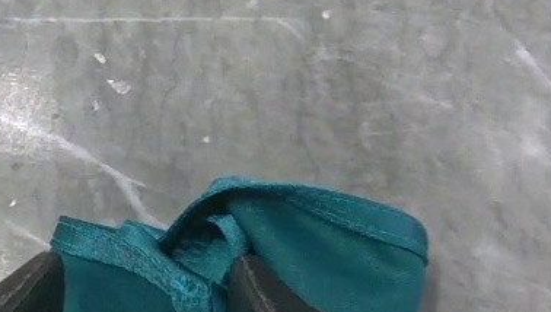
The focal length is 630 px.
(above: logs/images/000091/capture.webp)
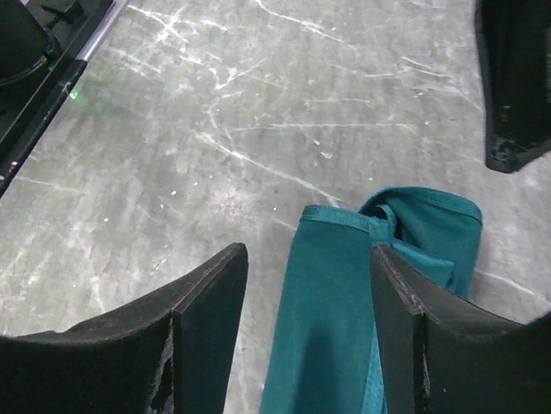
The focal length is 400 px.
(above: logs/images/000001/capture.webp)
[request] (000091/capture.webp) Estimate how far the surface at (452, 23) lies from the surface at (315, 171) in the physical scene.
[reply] 0.069 m
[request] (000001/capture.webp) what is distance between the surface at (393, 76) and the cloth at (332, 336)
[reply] They're about 0.194 m apart.
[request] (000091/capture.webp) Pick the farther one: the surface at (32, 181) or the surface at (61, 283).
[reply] I think the surface at (32, 181).
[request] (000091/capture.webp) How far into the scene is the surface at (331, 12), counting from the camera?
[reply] 0.218 m or so.
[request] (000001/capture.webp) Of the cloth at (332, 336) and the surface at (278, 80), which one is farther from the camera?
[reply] The surface at (278, 80), it's more distant.
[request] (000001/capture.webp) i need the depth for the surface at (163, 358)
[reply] About 0.073 m.
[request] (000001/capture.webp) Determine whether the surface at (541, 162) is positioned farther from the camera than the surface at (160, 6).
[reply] No
